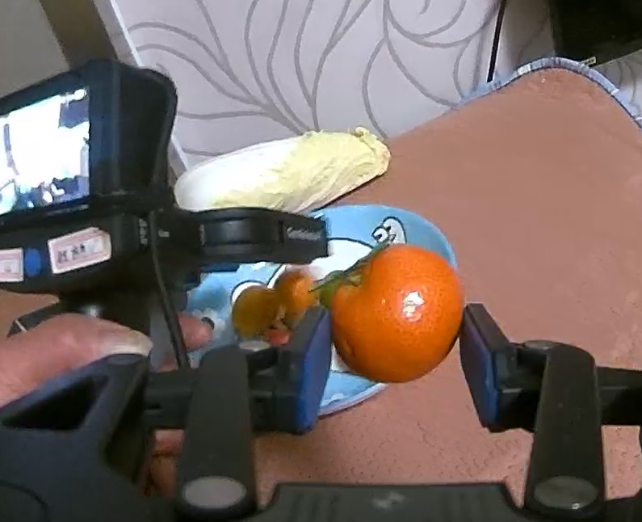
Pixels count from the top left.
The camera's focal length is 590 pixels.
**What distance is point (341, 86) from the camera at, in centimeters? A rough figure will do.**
67

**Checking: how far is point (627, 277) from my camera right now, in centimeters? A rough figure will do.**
35

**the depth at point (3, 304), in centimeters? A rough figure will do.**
62

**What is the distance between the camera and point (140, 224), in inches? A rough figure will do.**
8

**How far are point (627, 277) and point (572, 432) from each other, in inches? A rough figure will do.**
13

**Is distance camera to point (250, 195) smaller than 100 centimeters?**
yes

